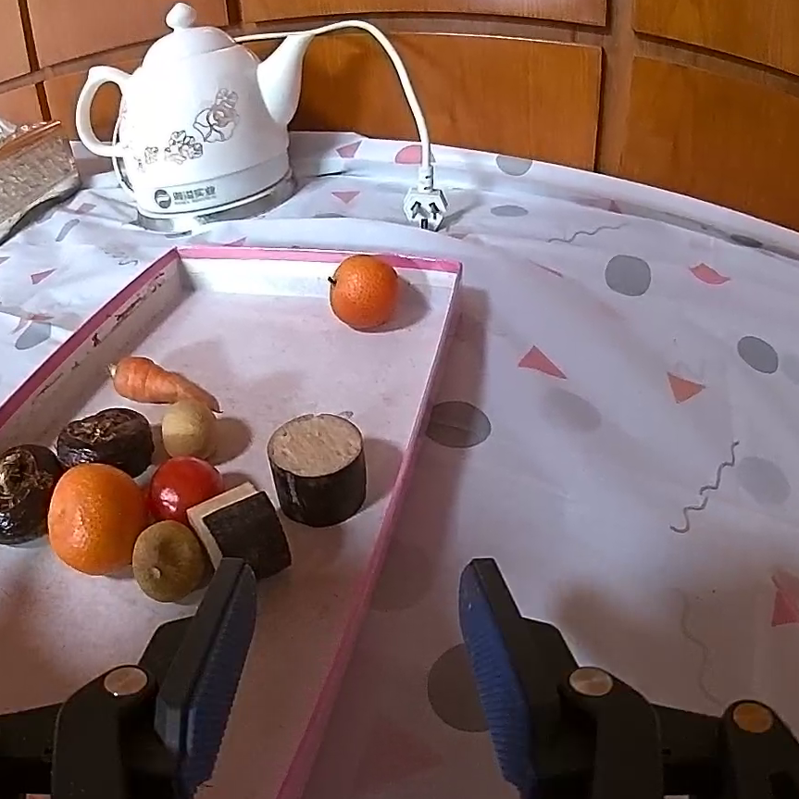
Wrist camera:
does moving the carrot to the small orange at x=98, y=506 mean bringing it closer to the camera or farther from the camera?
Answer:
Closer.
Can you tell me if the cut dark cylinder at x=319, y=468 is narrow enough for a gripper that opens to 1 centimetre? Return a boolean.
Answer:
False
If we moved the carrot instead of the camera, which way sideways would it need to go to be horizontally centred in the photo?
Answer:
Right.
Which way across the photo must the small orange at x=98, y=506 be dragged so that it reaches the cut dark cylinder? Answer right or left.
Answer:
Right.
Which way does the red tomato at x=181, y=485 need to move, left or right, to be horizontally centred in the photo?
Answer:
Right.
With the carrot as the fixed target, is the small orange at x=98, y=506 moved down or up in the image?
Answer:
Up.
